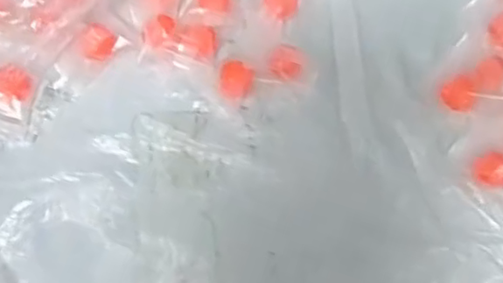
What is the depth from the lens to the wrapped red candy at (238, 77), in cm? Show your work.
Opposite edges: (236, 60), (236, 100)
Real size across the line of sight ≈ 2.3 cm
Size in the image = 100 - 60 = 40 px
Focal length ≈ 620 px
Depth = focal length · real size / size in the image = 620 · 2.3 / 40 = 35.6 cm
